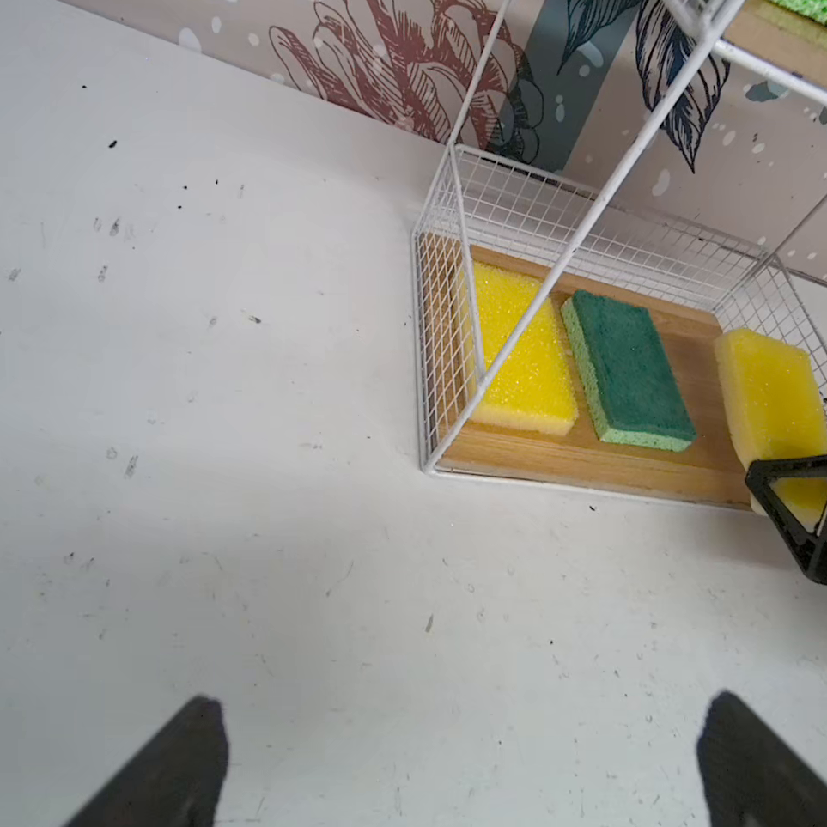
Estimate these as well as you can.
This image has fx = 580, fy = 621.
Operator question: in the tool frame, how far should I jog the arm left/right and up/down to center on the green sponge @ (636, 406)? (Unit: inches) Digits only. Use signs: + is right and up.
+4.9, -3.8
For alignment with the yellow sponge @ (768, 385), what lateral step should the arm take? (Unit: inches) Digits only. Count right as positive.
+8.3
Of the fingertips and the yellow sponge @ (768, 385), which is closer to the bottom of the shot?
the fingertips
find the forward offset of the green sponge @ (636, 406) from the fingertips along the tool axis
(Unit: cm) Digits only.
28.0
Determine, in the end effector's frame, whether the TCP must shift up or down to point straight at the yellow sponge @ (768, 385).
down
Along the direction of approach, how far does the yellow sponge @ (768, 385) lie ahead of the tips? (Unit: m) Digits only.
0.281
